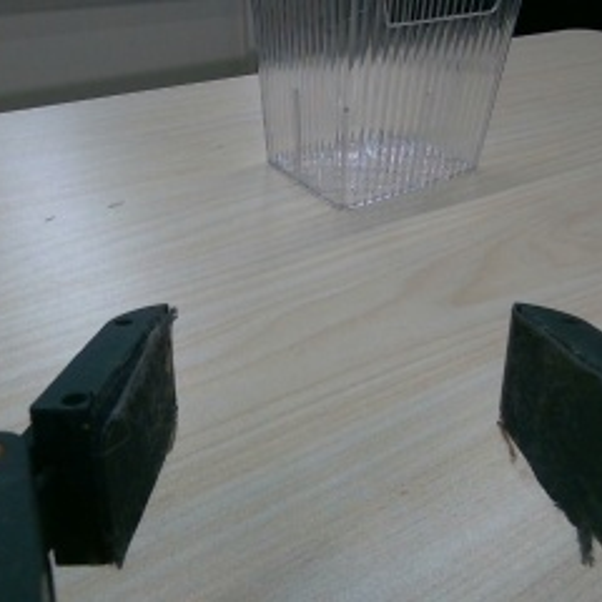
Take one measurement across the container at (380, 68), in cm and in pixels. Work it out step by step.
True span ≈ 12.1 cm
Opposite edges: (264, 104), (492, 104)
Span in the image = 492 - 264 = 228 px
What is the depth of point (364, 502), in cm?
14.2
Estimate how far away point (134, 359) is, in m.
0.080
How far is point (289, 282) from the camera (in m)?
0.223
